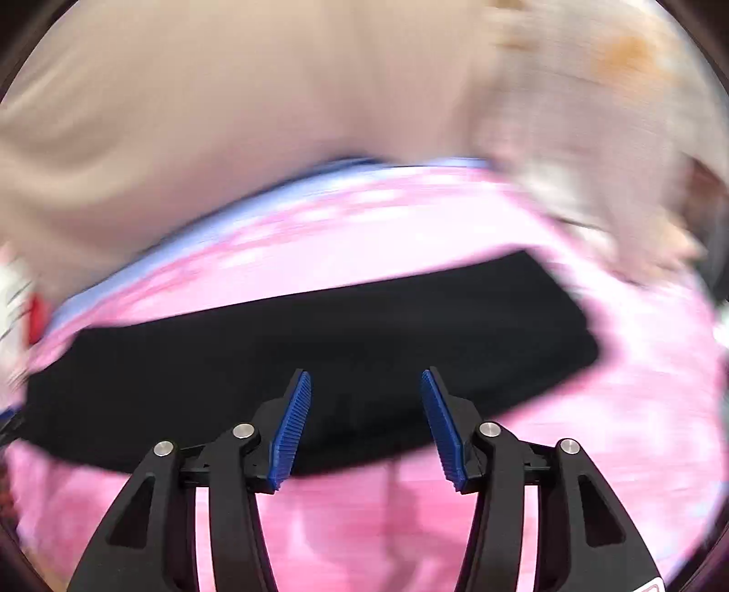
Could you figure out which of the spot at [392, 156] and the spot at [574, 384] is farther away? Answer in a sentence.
In terms of distance to the camera, between the spot at [392, 156] and the spot at [574, 384] the larger belongs to the spot at [392, 156].

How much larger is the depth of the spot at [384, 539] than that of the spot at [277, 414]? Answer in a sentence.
With the spot at [277, 414] set to zero depth, the spot at [384, 539] sits at 37mm.

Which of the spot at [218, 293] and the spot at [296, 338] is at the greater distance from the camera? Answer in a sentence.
Between the spot at [218, 293] and the spot at [296, 338], the object deeper in the scene is the spot at [218, 293].

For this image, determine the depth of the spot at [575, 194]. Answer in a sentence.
The spot at [575, 194] has a depth from the camera of 295mm.

